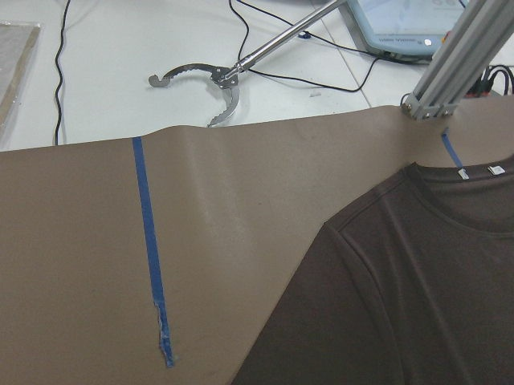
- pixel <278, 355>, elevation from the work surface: 0.0 in
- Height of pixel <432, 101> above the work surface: 1.4 in
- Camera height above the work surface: 14.1 in
